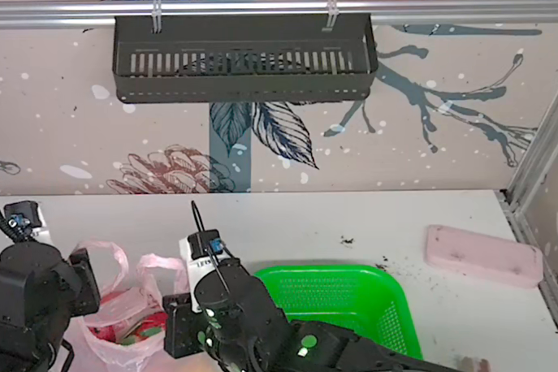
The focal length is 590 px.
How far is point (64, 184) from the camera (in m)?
1.25
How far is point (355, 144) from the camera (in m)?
1.21
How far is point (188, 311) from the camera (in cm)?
68.7
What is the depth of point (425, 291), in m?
1.10
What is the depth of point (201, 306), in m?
0.59
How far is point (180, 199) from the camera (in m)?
1.28
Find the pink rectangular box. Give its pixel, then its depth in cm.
(497, 258), 110.8 cm
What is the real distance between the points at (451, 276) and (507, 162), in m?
0.32
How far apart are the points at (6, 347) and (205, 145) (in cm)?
74.0
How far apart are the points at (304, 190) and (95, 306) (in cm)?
70.9
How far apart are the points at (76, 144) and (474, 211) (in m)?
0.83
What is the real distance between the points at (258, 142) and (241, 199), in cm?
12.4
